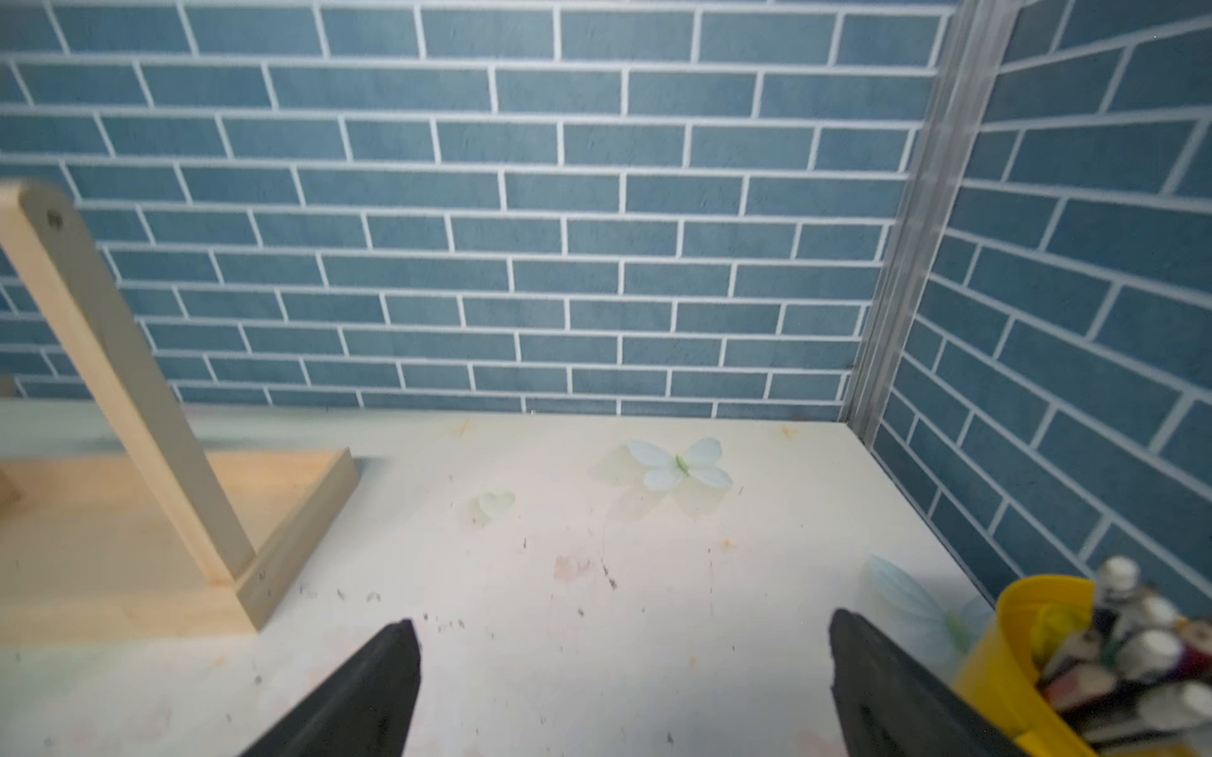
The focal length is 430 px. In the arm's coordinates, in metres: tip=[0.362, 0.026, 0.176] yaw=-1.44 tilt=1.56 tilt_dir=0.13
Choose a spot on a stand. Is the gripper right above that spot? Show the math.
Stand: at (124, 405)
Where the gripper would land: below the picture
Gap right in the picture ≈ -0.253 m
Gap up in the picture ≈ 0.129 m
Picture right, in the arm's axes = (cos(yaw), sin(yaw)) = (cos(-1.44), sin(-1.44)) = (0.130, -0.991)
Picture up, in the arm's axes = (-sin(yaw), cos(yaw)) = (0.991, 0.130)
Move = gap right × picture right + gap up × picture up = -0.253 × (0.130, -0.991) + 0.129 × (0.991, 0.130) = (0.095, 0.267) m
Target = tip + move = (0.362, 0.026) + (0.095, 0.267) = (0.457, 0.293) m
Length of the move = √(0.095² + 0.267²) = 0.283 m
Lined up (within 0.02 m)? 0.283 ≥ 0.02, so no
